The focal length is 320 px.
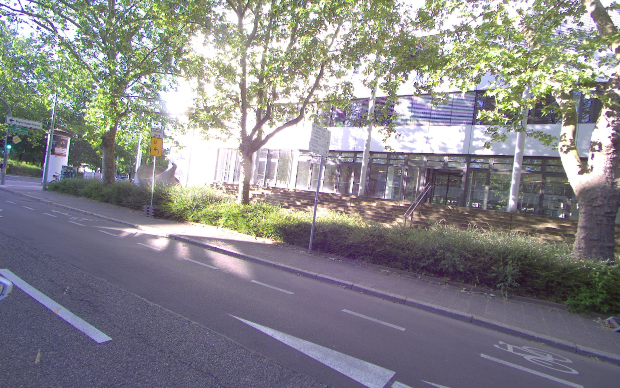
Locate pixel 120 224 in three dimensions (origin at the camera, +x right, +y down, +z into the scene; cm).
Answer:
(-666, 75, 1113)

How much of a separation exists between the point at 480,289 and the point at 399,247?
2.12 meters

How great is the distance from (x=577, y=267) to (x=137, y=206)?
50.2 ft

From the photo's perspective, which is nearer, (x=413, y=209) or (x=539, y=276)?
(x=539, y=276)

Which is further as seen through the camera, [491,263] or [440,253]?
[440,253]

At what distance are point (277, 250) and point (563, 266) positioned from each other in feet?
21.8

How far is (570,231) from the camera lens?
12.5m

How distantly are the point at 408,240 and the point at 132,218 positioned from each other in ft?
34.0

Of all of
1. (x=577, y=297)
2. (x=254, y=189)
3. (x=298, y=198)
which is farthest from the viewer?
(x=254, y=189)

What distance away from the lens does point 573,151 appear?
24.5 ft

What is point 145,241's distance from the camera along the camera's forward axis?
8.51m

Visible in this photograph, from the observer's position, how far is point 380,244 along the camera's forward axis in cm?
869

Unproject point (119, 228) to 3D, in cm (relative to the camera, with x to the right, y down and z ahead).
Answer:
(-613, 80, 1017)

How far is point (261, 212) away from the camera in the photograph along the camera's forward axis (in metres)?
11.3

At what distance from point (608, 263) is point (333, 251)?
6008mm

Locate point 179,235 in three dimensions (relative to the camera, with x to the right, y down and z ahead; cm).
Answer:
(-409, 98, 989)

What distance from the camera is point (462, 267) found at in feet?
23.5

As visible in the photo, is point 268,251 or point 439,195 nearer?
point 268,251

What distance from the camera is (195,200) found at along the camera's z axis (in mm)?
13038

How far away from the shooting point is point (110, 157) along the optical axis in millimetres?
17078

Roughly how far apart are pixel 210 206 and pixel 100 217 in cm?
398

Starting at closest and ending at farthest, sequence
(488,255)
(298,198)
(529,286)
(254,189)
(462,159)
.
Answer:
(529,286)
(488,255)
(298,198)
(254,189)
(462,159)

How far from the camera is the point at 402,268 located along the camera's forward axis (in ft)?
26.6
